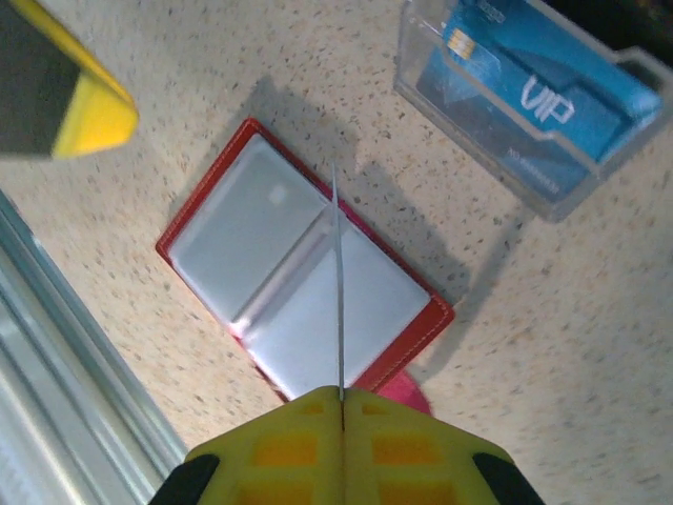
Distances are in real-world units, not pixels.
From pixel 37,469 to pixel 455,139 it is 377 millimetres.
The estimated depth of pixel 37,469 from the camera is 310 millimetres.
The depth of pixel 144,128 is 269 millimetres.
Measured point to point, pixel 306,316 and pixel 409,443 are 152 millimetres apart.
